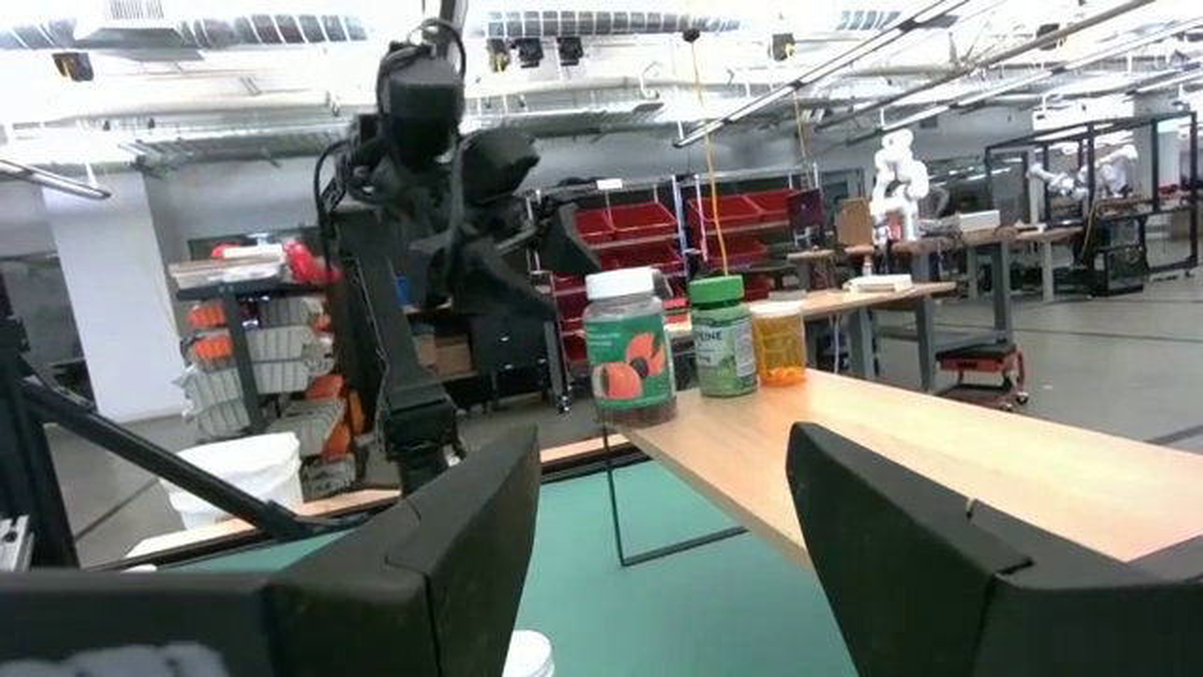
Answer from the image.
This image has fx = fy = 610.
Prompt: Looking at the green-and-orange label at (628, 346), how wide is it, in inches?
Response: Maybe 2.4 inches.

